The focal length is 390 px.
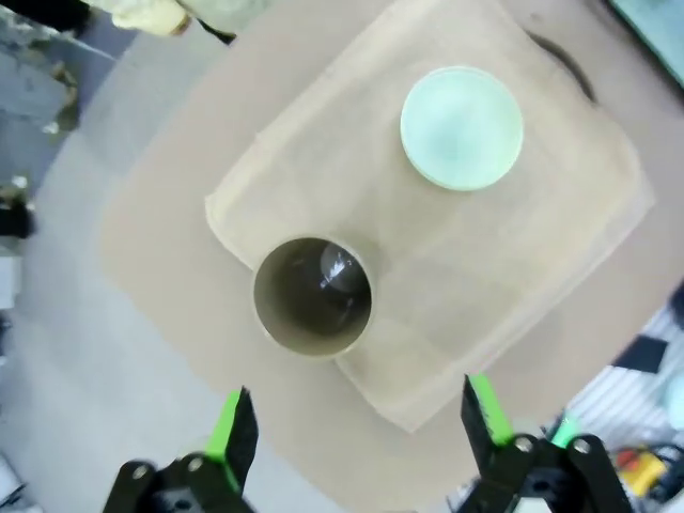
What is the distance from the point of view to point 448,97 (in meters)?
0.330

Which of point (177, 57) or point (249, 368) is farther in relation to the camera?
point (177, 57)

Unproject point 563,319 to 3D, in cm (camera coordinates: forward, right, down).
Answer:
(38.8, 25.2, 6.2)

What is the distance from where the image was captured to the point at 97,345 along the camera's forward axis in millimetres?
1490

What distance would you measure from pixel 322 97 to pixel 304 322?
0.795 ft

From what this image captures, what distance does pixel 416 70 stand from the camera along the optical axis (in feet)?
1.208

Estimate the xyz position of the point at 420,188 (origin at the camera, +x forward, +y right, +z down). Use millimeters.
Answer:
(391, 82, -78)

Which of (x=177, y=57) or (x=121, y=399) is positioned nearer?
(x=177, y=57)

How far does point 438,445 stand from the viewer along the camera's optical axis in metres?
0.429

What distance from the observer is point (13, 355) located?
164.1 centimetres

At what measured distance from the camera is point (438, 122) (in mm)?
334

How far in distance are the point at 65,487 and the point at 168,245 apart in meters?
2.482

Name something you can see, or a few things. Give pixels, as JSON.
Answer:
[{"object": "tan cup", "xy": [312, 296]}]

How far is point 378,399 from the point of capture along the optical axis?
410mm

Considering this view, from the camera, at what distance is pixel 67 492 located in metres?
1.729

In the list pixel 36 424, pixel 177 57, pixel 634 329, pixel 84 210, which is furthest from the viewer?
pixel 36 424

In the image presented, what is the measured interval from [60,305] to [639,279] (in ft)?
6.741

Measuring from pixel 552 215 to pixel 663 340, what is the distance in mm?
392
